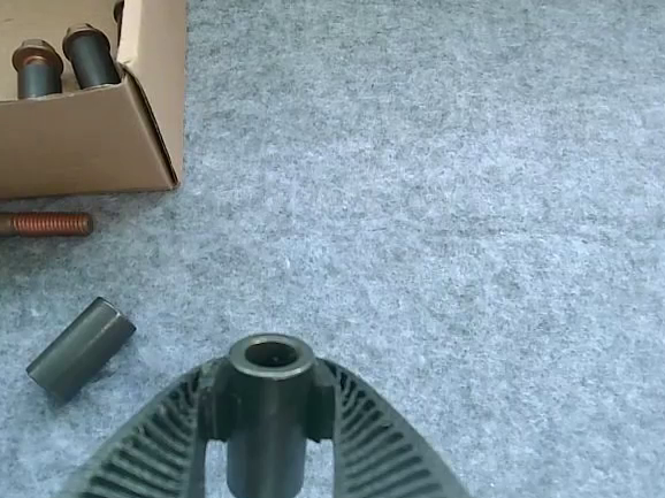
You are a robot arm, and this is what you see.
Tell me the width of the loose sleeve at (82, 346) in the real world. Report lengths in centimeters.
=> 1.8
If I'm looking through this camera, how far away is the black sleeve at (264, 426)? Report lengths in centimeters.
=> 11.0
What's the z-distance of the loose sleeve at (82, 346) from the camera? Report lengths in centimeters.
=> 17.8
